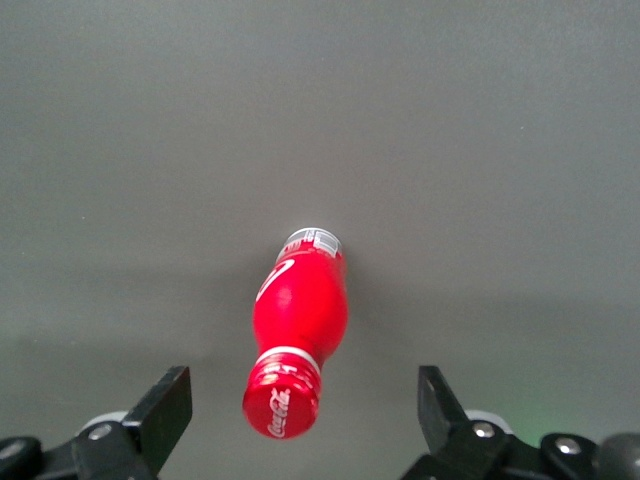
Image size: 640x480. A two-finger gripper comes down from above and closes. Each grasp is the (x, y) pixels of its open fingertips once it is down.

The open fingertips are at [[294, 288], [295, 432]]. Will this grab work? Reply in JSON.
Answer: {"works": true}

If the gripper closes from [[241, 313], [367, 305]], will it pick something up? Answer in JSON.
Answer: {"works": false, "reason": "slips"}

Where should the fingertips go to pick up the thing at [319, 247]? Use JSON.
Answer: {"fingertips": [[227, 361], [348, 353]]}

